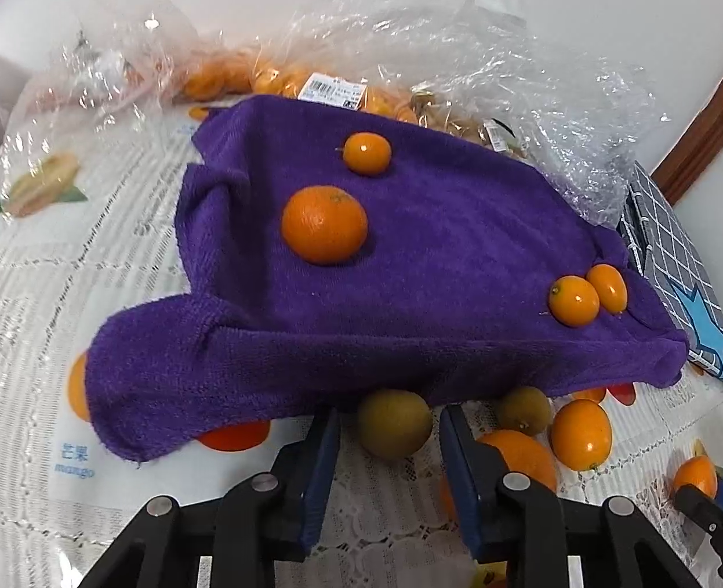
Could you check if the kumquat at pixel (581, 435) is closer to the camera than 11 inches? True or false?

true

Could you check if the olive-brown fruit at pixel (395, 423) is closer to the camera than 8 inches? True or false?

true

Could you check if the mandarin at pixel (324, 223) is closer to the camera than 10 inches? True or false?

true

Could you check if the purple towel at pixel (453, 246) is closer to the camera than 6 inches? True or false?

false

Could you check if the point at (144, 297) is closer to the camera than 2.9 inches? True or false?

false

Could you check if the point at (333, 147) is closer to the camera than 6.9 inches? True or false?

false

